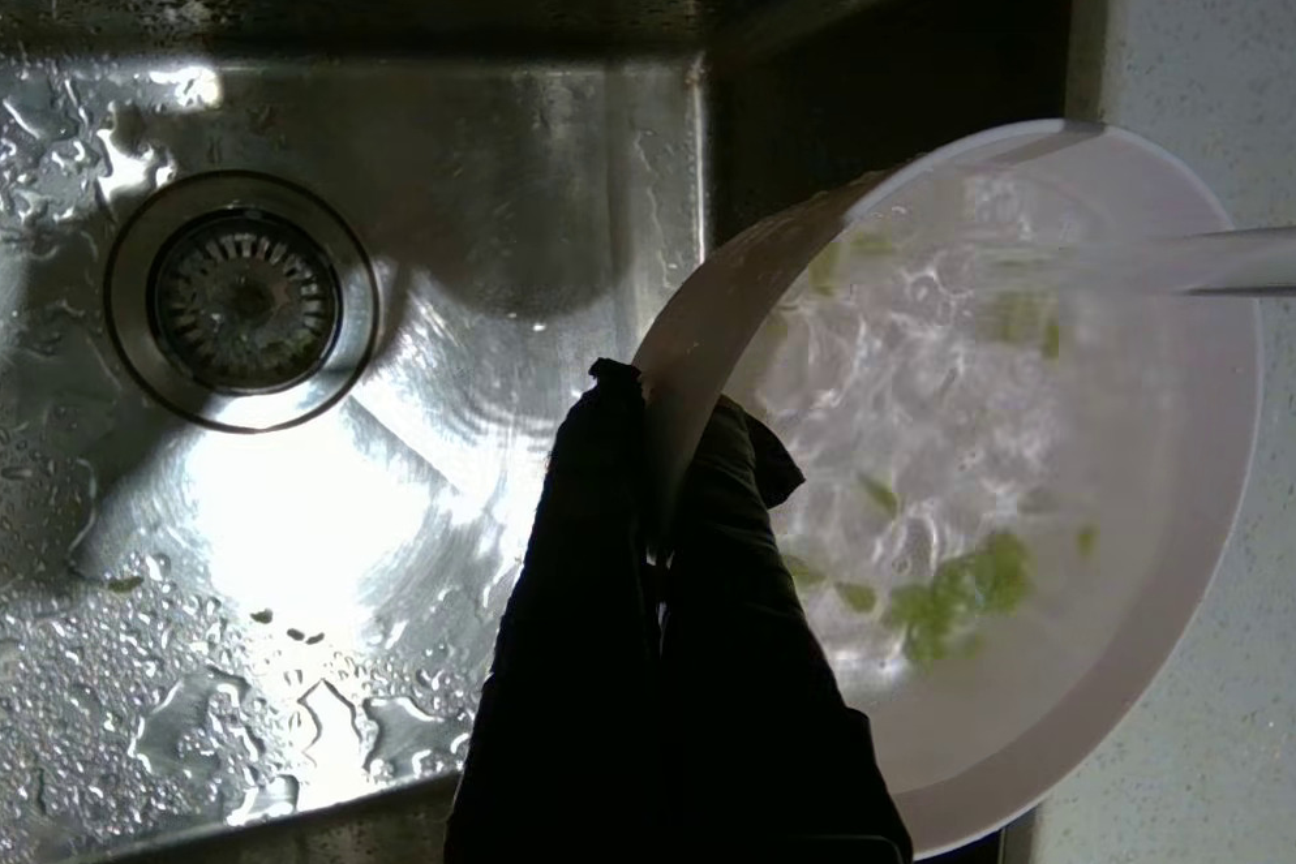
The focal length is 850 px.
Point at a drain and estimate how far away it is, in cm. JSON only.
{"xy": [241, 300], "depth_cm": 38.4}
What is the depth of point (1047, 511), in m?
0.185
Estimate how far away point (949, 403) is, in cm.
17.9
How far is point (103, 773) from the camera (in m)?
0.411
